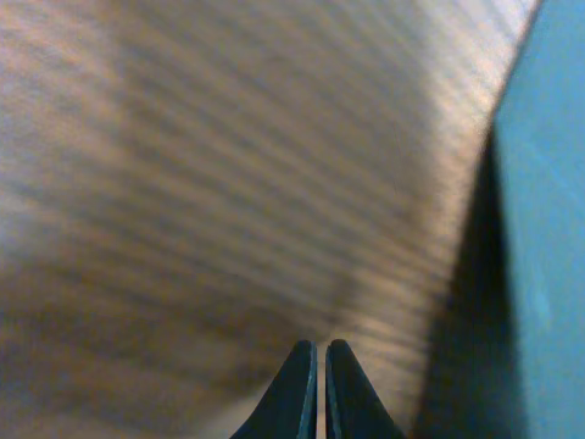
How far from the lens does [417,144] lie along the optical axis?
0.368 ft

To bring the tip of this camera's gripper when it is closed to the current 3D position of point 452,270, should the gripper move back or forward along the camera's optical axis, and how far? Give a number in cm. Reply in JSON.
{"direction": "forward", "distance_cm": 3.4}

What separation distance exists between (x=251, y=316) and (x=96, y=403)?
35 mm

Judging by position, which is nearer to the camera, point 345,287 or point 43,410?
point 43,410

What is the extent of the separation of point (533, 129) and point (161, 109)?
13.1 centimetres

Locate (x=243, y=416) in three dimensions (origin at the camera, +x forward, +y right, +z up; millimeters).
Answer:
(97, -12, -48)

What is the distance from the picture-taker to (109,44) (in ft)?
0.234

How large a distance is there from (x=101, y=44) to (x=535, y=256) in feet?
0.527

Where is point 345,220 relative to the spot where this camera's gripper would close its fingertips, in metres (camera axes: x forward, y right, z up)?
(0.009, 0.009, 0.034)

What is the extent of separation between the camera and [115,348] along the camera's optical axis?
80mm

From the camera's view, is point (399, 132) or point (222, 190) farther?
point (399, 132)

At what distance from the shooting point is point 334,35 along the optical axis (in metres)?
0.093

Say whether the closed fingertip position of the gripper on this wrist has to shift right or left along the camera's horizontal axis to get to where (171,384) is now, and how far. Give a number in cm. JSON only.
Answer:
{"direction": "left", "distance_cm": 3.2}

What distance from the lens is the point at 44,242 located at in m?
0.071

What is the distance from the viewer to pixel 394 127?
0.107m

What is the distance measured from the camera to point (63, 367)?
3.00 inches

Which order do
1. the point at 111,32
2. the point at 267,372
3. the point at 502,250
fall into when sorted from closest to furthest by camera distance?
the point at 111,32 < the point at 267,372 < the point at 502,250

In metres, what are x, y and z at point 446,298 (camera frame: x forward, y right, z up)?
(0.130, 0.052, -0.027)

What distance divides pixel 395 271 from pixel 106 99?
86 mm

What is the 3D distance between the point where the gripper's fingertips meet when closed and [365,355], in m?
0.026

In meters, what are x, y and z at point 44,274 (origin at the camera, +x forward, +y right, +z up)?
(0.072, -0.044, -0.010)

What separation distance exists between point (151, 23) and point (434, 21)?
77 mm

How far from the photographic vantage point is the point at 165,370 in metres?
0.086

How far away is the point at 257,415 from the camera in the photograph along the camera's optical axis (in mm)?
61

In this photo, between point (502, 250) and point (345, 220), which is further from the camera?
point (502, 250)

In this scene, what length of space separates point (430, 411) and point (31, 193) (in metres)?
0.135

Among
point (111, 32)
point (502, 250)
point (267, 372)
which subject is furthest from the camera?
point (502, 250)
